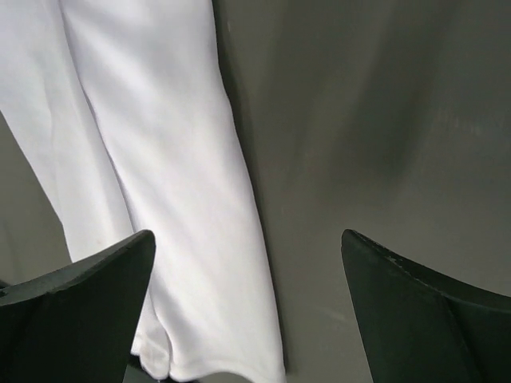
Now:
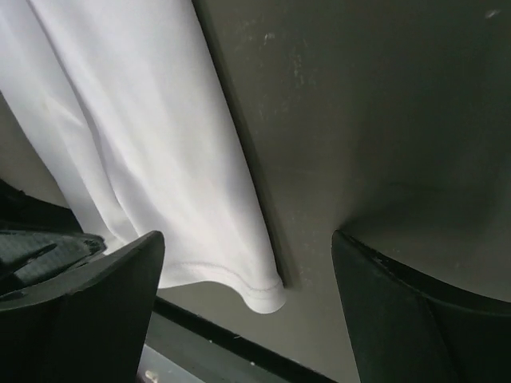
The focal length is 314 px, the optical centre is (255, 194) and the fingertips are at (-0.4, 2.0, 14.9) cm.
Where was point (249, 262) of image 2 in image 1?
[265, 360]
